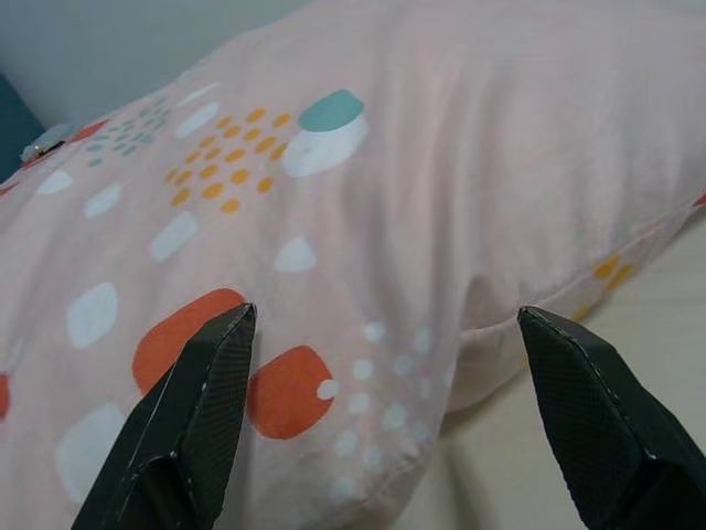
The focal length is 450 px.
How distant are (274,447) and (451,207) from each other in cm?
8.6

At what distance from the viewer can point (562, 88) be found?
164mm

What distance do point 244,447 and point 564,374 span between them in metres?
0.075

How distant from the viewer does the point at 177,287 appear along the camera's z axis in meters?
0.133

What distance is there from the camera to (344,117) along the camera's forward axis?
0.163 meters

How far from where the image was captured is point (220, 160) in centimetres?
16.5

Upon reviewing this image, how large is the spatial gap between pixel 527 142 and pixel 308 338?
0.100m

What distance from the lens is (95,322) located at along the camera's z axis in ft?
0.436

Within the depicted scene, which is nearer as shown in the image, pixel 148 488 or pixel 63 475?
pixel 148 488

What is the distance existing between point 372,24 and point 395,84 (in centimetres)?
7.0

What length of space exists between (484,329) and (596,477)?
6.4 centimetres

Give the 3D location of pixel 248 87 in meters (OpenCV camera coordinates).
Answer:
(-0.046, -0.077, 0.201)

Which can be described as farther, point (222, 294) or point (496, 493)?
point (496, 493)

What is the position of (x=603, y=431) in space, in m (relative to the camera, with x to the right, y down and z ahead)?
(0.043, 0.029, 0.076)

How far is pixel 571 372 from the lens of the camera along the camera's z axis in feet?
0.287

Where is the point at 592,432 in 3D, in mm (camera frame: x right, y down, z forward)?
(42, 30, 79)

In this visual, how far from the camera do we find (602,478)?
75 mm

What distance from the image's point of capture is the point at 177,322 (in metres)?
0.125

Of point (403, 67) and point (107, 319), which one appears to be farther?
point (403, 67)

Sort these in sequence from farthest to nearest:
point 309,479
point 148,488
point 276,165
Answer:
point 276,165 > point 309,479 > point 148,488

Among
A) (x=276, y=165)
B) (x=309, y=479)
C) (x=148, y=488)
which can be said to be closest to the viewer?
(x=148, y=488)

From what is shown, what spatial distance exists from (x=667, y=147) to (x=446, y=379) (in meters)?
0.123

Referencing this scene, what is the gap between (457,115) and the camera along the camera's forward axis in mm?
160
